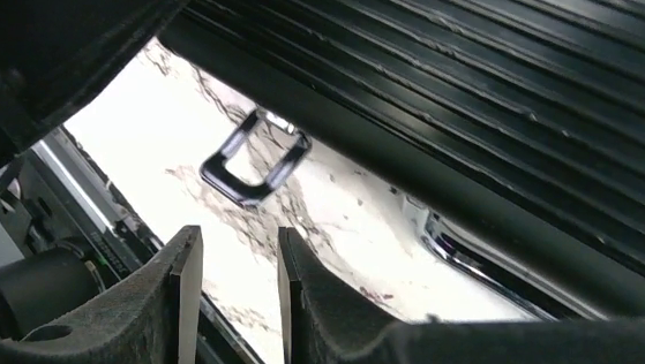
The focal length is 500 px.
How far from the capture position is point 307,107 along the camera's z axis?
13.4 cm

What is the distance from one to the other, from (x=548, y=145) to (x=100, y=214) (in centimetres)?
25.6

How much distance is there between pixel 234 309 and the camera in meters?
0.251

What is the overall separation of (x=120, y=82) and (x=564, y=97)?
0.218 metres

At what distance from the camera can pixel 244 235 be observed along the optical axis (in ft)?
0.777

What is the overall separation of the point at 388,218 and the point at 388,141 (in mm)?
78

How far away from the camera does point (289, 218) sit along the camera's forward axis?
22.1 cm

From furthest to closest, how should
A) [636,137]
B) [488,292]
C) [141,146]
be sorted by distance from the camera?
[141,146] → [488,292] → [636,137]

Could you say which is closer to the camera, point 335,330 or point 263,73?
point 335,330

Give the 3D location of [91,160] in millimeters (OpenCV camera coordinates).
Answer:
(-136, -13, 281)

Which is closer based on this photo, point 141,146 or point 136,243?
point 141,146

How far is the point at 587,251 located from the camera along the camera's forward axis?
111 millimetres

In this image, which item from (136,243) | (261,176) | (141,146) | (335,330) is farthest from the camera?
(136,243)

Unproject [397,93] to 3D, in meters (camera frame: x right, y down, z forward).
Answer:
(0.017, -0.021, 0.122)

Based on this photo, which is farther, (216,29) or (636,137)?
(216,29)

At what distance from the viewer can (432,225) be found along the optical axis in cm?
18.6

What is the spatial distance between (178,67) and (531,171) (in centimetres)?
17.4

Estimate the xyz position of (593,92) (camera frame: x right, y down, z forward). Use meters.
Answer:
(0.052, -0.017, 0.103)

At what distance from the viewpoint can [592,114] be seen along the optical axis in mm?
104

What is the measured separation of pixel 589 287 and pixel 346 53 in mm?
75

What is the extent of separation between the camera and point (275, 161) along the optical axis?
0.219 meters

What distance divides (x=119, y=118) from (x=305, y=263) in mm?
192

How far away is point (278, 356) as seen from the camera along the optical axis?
0.798 ft
